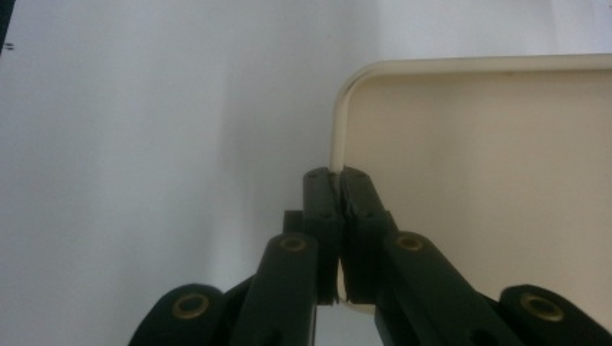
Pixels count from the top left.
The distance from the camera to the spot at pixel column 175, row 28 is 15.3 cm.
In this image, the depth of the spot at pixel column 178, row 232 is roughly 13.9 cm.
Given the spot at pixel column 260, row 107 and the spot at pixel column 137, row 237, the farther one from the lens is the spot at pixel column 260, row 107.
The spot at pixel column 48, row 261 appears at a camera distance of 11.9 cm.
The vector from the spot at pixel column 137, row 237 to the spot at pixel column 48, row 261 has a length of 3.1 cm.
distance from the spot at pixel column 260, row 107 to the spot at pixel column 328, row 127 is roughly 4.0 cm
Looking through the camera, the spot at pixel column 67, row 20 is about 13.5 cm away.
